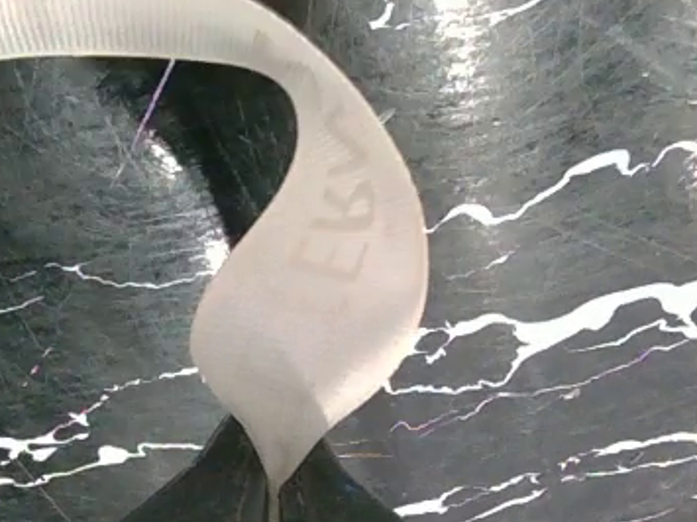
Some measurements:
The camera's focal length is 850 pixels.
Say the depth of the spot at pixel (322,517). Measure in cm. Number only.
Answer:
8.9
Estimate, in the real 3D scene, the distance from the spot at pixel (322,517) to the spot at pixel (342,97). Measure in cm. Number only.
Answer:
6.7
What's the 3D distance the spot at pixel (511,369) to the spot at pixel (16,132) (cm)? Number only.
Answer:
11.0
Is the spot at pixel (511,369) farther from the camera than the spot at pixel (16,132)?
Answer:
Yep.
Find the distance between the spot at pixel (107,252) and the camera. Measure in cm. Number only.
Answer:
14.6
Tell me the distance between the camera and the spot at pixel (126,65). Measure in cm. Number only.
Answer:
12.3
